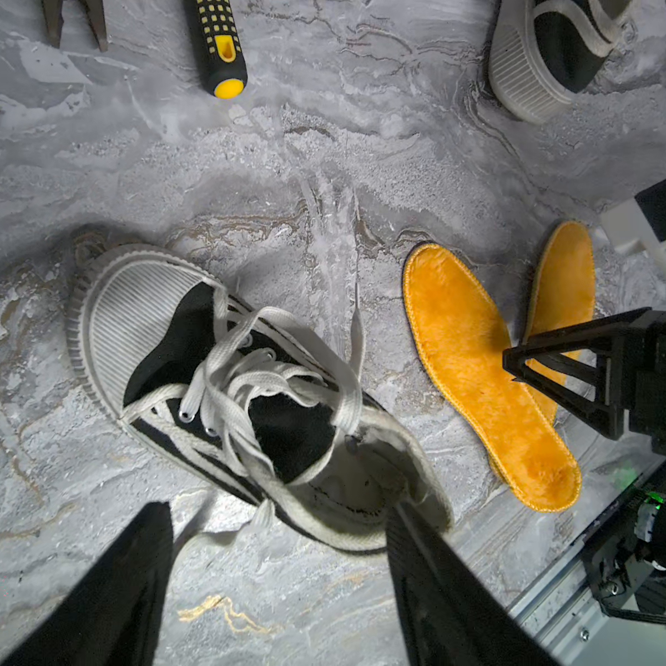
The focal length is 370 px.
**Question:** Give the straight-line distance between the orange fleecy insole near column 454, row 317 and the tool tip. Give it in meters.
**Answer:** 0.252 m

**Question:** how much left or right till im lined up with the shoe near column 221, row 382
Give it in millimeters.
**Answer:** left by 28 mm

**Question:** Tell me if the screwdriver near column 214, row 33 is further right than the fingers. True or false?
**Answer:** false

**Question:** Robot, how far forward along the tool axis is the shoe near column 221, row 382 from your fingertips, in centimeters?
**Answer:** 7.8 cm

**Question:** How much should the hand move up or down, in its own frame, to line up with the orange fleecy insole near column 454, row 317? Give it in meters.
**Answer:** down by 0.049 m

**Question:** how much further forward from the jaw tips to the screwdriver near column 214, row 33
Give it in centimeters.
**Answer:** 19.6 cm

